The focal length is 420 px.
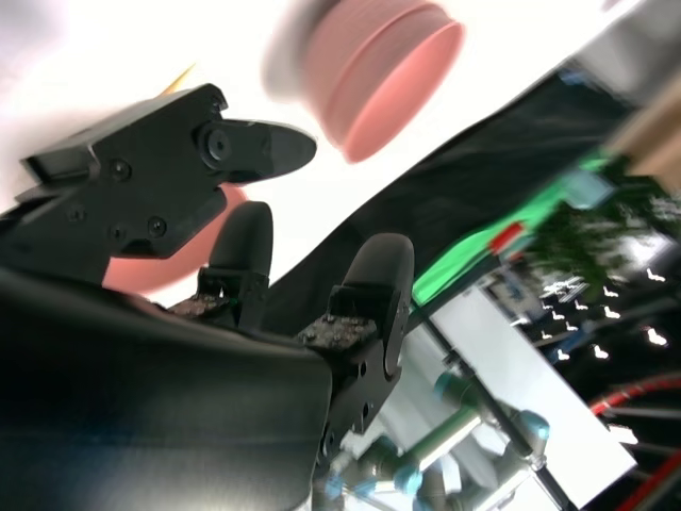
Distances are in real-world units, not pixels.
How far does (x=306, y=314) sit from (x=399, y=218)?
0.306 m

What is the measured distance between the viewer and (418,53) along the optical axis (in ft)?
1.018

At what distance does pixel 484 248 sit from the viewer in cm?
100.9

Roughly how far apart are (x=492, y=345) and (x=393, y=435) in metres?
0.711

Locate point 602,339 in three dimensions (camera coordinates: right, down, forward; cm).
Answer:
(292.8, 91.4, 469.2)

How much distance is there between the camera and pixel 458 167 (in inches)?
37.75

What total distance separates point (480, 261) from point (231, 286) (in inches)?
42.86

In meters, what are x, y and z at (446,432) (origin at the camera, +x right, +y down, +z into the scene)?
(0.333, 0.566, 1.354)

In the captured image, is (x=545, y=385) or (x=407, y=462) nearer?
(x=407, y=462)

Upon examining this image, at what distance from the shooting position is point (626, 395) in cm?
451.6

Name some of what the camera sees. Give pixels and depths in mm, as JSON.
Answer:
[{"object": "pink bowl", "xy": [387, 69], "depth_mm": 254}]

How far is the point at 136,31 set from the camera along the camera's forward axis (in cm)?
20.7

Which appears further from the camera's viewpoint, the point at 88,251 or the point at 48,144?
the point at 48,144

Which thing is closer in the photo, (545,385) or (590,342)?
(545,385)

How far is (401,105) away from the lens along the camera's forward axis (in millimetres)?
341

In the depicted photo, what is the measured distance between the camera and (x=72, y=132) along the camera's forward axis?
22.8 centimetres

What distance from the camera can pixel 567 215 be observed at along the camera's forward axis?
11.498ft

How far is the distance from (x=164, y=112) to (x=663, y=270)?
5.488 m
